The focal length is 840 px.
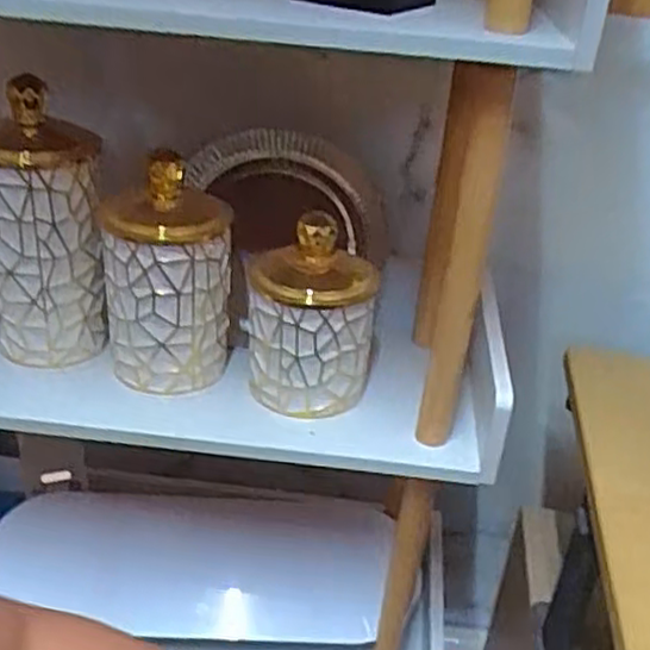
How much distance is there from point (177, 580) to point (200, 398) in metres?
0.38

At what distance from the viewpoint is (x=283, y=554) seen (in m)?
0.98

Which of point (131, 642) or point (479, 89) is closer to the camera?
point (131, 642)

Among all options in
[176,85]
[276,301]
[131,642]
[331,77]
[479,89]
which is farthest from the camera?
[176,85]

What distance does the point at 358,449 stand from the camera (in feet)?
2.15

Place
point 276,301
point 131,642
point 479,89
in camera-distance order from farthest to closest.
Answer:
point 276,301
point 479,89
point 131,642

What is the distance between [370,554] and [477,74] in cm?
58.7

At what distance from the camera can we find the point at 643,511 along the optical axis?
61.2 centimetres

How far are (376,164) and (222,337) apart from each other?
0.33 m

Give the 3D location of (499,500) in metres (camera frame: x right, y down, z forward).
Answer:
(0.230, 0.232, 1.094)

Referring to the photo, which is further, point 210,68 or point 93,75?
point 93,75

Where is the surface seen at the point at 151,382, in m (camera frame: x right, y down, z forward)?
(-0.148, 0.050, 0.718)

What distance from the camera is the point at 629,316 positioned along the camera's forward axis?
0.98 m

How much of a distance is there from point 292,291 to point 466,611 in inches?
24.66

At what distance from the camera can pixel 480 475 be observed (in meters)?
0.65

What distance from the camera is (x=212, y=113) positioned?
915 millimetres

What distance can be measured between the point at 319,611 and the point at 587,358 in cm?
45.2

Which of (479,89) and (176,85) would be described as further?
(176,85)

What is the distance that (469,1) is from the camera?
0.75 meters

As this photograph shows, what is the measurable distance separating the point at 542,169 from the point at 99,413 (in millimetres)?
522

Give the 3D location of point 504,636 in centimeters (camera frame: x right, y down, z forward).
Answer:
(22.0, 38.1, 100.8)

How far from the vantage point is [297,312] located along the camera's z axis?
651 mm

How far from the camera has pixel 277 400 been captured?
0.70m
